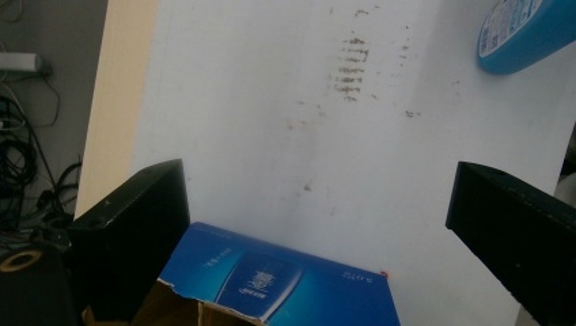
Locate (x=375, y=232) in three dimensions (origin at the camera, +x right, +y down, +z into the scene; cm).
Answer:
(10.2, 8.2, 34.5)

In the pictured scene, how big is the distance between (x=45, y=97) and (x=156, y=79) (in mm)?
1221

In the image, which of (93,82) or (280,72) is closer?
(280,72)

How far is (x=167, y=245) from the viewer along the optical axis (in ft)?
0.29

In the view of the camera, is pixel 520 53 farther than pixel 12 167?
No

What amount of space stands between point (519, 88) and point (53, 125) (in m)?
1.56

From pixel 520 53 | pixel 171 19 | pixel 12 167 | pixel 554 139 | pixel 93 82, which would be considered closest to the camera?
pixel 520 53

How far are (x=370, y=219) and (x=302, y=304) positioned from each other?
145 millimetres

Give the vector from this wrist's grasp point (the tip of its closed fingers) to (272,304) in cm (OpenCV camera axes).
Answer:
(-2.2, 10.2, 11.4)

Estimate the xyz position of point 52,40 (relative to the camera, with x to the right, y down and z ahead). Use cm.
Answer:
(-98.9, -51.7, 122.6)

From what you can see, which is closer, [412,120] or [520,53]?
[520,53]

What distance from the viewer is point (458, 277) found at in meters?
0.33

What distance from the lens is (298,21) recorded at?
353 millimetres

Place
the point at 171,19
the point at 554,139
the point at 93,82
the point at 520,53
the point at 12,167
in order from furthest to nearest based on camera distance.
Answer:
1. the point at 12,167
2. the point at 93,82
3. the point at 171,19
4. the point at 554,139
5. the point at 520,53

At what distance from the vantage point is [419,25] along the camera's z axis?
0.33m

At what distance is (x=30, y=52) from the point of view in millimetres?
1248

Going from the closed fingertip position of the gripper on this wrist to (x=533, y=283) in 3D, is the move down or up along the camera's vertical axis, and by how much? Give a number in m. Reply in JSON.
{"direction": "down", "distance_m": 0.020}

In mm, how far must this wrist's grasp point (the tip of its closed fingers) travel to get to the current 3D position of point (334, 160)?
242

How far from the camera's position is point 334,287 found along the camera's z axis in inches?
11.19

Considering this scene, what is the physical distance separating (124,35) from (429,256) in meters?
0.50

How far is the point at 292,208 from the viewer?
36.3 cm

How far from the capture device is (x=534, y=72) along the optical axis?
0.31 m

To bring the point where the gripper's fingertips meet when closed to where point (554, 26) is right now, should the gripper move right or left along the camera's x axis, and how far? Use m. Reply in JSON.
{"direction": "right", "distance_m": 0.179}

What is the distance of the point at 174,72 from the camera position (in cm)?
38.6

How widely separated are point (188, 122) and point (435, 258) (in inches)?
13.51

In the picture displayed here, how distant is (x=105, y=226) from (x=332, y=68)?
324 mm

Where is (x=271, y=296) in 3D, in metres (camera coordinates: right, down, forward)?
(-0.014, 0.109, 0.240)
